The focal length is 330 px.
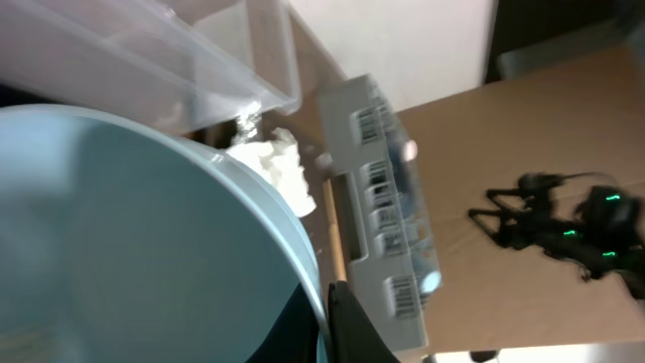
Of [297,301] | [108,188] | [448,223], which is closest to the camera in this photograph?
[297,301]

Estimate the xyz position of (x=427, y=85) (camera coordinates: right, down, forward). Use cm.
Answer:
(31.9, -30.1, 101.6)

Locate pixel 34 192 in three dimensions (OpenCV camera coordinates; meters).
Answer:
(-0.092, 0.003, 0.103)

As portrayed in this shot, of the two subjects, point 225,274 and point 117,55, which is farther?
point 117,55

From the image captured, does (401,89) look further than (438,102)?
No

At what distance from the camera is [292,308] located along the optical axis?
7.4 centimetres

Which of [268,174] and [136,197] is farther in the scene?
[268,174]

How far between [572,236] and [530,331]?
2.050ft

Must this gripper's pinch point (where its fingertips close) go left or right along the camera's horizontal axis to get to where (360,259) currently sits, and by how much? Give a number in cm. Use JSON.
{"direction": "right", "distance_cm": 5.9}

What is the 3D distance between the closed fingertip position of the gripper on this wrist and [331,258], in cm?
38.0

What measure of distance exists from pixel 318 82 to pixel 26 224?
0.578 m

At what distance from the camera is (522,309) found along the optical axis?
3.189ft

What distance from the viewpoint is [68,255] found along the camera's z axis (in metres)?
0.116

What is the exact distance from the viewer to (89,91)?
17.4 cm

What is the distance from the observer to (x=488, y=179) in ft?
3.426

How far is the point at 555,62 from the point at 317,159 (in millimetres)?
934

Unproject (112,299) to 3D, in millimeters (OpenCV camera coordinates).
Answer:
(-81, 45, 123)

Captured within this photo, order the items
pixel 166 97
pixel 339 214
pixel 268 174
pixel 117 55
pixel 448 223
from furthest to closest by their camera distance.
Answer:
pixel 448 223, pixel 339 214, pixel 268 174, pixel 166 97, pixel 117 55

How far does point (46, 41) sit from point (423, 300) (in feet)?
2.214

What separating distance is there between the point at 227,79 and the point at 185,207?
88mm

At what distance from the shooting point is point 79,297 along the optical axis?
0.392 ft

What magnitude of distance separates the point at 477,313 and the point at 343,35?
0.906 metres

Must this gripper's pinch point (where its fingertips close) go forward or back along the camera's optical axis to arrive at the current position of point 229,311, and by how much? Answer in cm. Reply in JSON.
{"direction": "forward", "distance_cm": 2.9}

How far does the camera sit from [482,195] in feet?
3.439

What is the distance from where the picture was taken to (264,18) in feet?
0.842

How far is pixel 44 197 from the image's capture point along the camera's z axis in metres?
0.105

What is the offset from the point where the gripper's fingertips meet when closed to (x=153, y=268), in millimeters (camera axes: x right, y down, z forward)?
(-65, 0, 29)
